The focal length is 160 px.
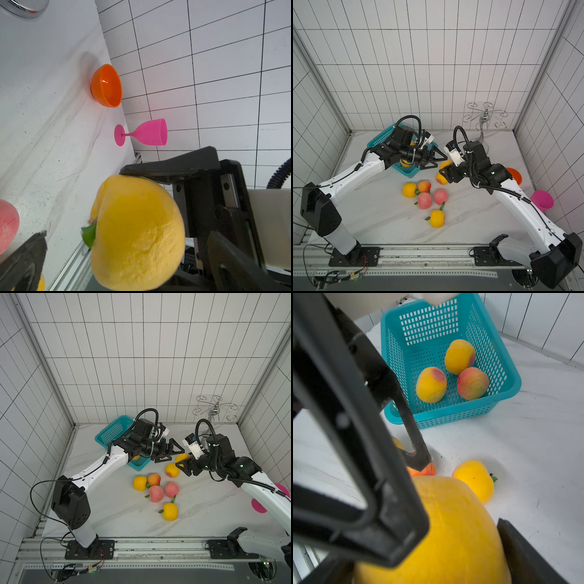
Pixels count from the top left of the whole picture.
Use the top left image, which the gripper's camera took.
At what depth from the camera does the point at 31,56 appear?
293 millimetres

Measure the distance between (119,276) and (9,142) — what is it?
0.283m

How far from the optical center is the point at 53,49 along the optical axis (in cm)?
33.9

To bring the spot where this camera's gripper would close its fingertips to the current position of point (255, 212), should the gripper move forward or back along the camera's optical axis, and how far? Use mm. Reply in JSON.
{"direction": "forward", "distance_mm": 47}

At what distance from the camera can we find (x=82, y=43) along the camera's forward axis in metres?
0.427

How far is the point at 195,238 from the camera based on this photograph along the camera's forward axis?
170mm

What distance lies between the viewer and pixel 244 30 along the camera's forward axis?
1.501ft

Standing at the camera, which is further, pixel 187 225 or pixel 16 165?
pixel 16 165

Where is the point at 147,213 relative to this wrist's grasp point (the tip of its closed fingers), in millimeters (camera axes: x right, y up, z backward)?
(14, 12, -7)

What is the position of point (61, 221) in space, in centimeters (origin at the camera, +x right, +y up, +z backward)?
(-19.1, -16.1, -34.6)

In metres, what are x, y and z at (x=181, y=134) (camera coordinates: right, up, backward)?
(0.130, 0.038, -0.639)

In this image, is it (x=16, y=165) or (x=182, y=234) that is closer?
(x=182, y=234)

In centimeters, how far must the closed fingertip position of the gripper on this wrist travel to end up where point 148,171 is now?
5.4

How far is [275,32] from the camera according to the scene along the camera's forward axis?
0.444m

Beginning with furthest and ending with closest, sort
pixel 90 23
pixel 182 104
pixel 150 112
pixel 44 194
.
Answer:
pixel 150 112
pixel 182 104
pixel 90 23
pixel 44 194

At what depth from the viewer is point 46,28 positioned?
32.4 centimetres

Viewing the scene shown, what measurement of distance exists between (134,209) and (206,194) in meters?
0.090

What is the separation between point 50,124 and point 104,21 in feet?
1.348

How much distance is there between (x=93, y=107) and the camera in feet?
1.517

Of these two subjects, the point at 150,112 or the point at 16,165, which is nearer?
the point at 16,165

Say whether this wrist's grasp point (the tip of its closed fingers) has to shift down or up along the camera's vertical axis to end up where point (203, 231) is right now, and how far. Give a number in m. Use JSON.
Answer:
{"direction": "down", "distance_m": 0.023}

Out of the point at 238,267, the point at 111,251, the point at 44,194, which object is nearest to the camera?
the point at 238,267

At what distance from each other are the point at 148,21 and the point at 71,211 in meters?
0.552

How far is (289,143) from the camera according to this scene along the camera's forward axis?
55.1cm

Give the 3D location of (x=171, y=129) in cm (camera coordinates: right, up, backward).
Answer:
(9.2, 5.7, -64.3)

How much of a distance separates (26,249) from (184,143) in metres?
0.617

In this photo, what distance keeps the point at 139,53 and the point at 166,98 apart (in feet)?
0.551
